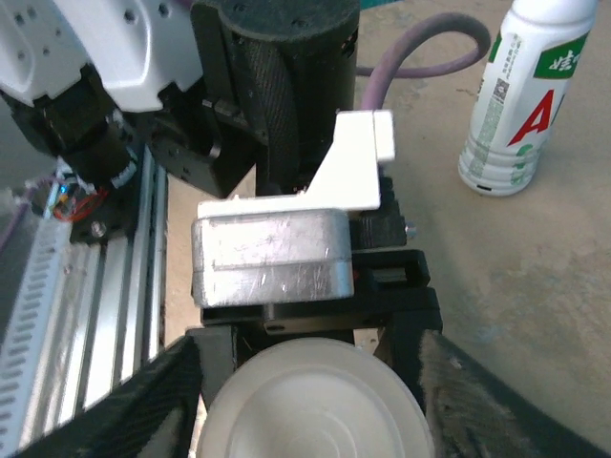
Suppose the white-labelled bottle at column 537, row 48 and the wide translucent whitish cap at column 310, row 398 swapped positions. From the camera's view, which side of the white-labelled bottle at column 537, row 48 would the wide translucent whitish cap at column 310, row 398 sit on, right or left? right
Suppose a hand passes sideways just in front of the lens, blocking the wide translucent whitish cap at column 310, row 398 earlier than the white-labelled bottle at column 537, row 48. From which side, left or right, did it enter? left
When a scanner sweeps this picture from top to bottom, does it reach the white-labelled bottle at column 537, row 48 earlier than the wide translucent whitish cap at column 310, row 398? yes
